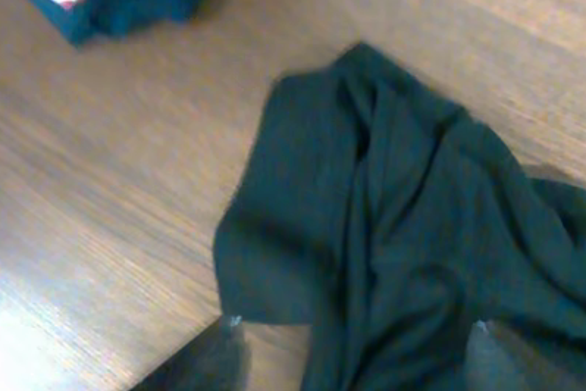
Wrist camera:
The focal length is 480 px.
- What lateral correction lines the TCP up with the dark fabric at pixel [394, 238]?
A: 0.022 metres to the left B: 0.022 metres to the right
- B
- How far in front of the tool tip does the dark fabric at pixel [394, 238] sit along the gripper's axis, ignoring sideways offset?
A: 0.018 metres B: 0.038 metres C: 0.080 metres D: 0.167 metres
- D
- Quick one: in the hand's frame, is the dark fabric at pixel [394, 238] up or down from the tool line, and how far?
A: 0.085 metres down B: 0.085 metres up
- A
